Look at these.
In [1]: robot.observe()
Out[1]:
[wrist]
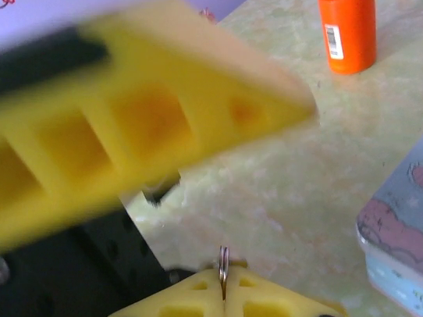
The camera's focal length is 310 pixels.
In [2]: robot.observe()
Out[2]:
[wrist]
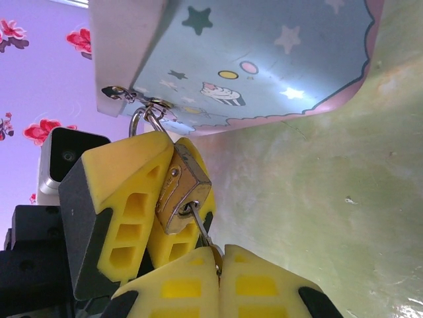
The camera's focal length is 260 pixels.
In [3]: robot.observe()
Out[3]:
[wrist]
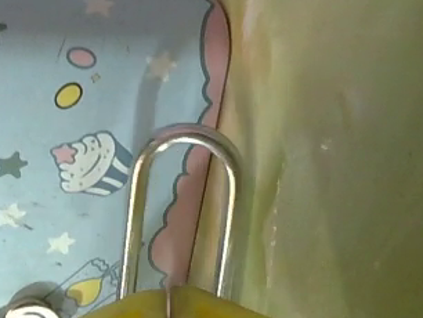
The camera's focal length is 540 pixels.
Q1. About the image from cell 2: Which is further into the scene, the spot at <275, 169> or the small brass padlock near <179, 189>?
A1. spot at <275, 169>

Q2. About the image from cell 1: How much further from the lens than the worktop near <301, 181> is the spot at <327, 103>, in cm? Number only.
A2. 5.1

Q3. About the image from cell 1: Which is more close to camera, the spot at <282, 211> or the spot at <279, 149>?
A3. spot at <282, 211>

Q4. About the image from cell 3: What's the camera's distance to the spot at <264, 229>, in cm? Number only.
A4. 11.2

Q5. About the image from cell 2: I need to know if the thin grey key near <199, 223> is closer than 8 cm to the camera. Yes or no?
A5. no

